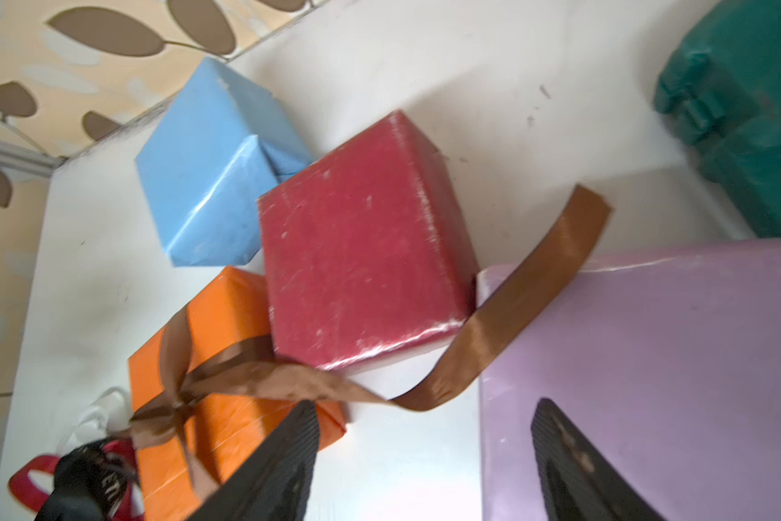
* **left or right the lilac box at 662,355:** right
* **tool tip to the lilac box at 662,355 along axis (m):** 0.028
